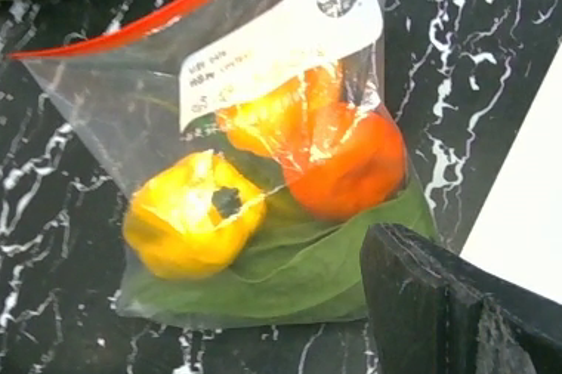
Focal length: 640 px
Q: To grasp the food at x=195, y=213, what opening width is needed? Answer in centimetres. Answer in JSON.
A: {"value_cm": 8.7}
